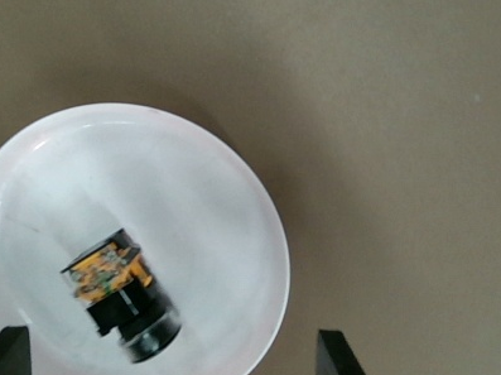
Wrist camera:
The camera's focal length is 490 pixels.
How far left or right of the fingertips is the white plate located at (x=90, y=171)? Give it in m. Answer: Approximately 0.056 meters left.
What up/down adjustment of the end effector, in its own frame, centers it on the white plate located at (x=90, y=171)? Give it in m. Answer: It's 0.042 meters up in the gripper's frame.
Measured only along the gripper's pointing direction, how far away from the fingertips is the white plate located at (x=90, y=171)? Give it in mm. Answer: Approx. 118 millimeters.
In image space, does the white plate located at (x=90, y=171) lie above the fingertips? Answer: Yes.
